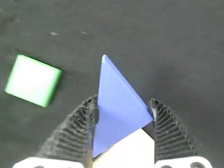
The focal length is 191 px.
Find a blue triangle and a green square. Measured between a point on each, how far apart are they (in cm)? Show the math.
Blue triangle: pixel (114, 86), depth ≈ 11.5 cm
Green square: pixel (33, 80), depth ≈ 16.4 cm
Gap across the image ≈ 7.4 cm
Depth gap = 16.4 − 11.5 = 4.9 cm
Total distance = √(gap across the image² + depth gap²) = √(7.4² + 4.9²) = 8.9 cm
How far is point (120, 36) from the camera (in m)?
0.17
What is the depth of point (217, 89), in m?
0.19
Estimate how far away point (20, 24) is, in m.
0.16
